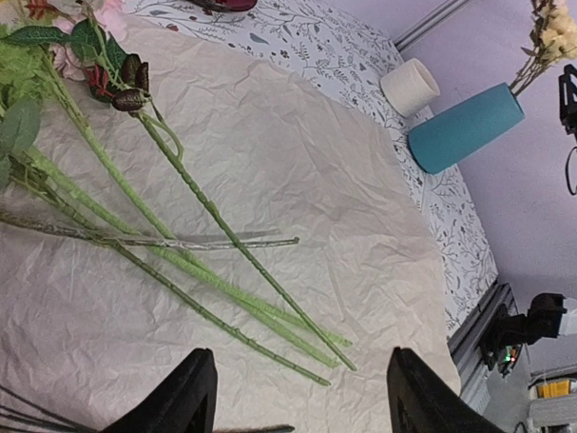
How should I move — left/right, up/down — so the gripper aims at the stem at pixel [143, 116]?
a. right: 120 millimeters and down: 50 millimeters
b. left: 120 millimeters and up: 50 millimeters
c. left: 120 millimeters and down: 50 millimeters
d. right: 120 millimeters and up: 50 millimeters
b
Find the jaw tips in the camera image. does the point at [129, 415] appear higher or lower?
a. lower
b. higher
a
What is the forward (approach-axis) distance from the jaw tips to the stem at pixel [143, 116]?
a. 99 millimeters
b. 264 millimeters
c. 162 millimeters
c
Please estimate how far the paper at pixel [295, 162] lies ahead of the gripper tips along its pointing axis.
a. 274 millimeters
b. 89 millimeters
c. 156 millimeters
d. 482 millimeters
a
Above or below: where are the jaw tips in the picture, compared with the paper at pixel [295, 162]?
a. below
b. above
a
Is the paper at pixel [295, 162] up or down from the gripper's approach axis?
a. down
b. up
a
